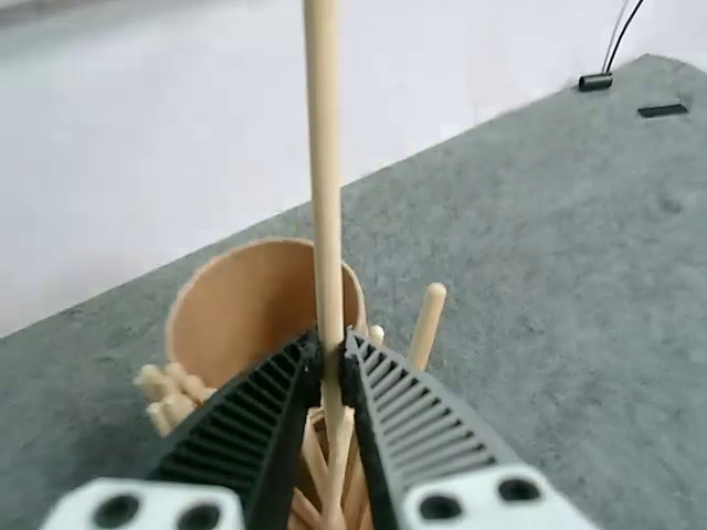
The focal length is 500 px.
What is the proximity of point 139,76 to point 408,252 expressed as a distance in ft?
0.823

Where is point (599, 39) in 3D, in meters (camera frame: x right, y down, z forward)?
(0.281, -0.258, 0.574)

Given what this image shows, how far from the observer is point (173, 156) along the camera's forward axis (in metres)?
0.406

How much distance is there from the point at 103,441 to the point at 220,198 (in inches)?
8.50

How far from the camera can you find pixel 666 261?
1.333 ft

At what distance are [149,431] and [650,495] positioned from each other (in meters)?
0.317

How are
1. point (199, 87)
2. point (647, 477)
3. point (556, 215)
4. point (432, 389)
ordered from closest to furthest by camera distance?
point (432, 389) < point (647, 477) < point (199, 87) < point (556, 215)

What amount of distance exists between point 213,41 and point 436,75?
0.220m

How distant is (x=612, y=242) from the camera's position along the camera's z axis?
42.7 cm

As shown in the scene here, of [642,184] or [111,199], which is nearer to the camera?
[111,199]

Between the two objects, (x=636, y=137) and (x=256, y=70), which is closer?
(x=256, y=70)

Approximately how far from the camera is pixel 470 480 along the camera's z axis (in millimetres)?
76

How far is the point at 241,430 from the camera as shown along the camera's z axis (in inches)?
3.72

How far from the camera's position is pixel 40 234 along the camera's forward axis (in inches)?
15.37

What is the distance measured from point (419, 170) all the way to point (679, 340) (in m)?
0.278

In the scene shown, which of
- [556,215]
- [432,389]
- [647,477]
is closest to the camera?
[432,389]

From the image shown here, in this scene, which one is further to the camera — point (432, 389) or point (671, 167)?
point (671, 167)

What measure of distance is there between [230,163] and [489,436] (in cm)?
38.8

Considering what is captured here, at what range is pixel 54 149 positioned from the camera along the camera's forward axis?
360mm

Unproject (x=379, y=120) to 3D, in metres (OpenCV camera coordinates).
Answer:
(0.025, -0.140, 0.487)

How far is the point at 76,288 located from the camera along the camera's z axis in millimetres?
433

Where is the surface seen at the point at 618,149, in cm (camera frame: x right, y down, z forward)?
(27.1, -11.7, 51.5)

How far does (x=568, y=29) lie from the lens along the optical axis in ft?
1.771
